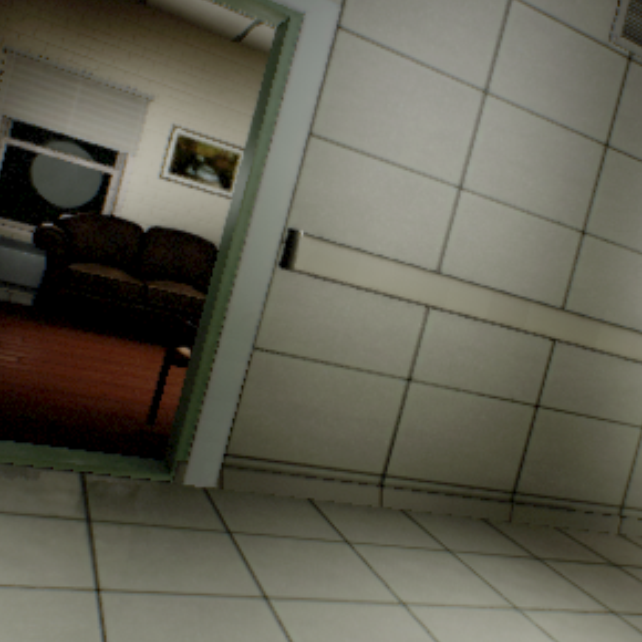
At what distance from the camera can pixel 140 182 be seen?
25.4ft

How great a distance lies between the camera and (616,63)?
364 centimetres

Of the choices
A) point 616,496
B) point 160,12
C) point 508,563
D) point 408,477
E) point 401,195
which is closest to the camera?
point 508,563

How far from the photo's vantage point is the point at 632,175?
3785 millimetres

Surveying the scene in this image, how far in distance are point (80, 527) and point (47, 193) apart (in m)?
5.83

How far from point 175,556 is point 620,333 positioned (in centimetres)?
269

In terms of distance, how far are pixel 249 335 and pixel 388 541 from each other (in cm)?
107

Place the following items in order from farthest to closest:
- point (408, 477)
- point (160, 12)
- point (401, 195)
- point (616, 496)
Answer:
point (160, 12), point (616, 496), point (408, 477), point (401, 195)

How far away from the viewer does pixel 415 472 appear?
357 centimetres

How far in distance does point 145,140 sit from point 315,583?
6.22 m

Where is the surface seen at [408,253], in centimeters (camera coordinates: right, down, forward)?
(43, -33, 338)

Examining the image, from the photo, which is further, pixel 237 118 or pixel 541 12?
pixel 237 118

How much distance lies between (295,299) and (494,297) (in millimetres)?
1039

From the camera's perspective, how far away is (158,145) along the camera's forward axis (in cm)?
773

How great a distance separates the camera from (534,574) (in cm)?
305

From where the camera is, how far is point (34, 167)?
7.49 m

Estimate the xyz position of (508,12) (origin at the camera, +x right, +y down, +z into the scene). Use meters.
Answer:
(0.93, -1.53, 3.38)

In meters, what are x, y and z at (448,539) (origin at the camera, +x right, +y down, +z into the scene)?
(0.60, 1.00, 3.25)

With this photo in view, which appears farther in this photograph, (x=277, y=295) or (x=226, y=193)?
(x=226, y=193)

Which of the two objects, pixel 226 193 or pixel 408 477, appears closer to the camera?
pixel 408 477

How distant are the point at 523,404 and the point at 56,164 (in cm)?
576

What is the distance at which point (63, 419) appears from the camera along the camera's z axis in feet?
12.2

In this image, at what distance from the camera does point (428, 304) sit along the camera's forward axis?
3397 mm
